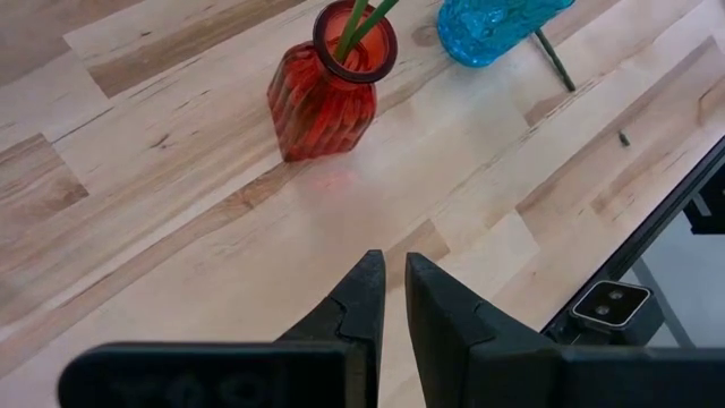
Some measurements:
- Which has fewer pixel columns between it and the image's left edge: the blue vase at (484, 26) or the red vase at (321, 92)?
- The red vase
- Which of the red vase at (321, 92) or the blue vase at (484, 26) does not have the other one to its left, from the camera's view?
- The red vase
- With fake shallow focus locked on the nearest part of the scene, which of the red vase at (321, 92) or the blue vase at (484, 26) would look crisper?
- The red vase
